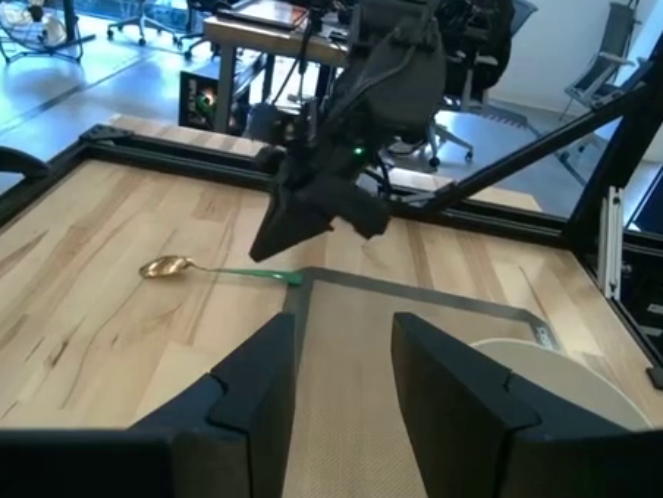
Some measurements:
Does the spot at pixel (18,80) lie farther from the camera than the spot at pixel (363,146)? (Y/N) Y
Compared with the spot at pixel (591,272), is the spot at pixel (151,301) farther from the camera? (Y/N) N
Estimate the true distance between the spot at pixel (18,80) and the spot at pixel (272,159). No need to be exact. Just about 3886 mm.
Need depth of the spot at pixel (465,58) from the camera. No need to be exact. Roughly 2060 mm.
the camera and the spot at pixel (217,441) less than 70 mm apart? (Y/N) Y
Work out how far the spot at pixel (272,159) is from the camera's viewpoint. No need to be exact. Approximately 414 mm.
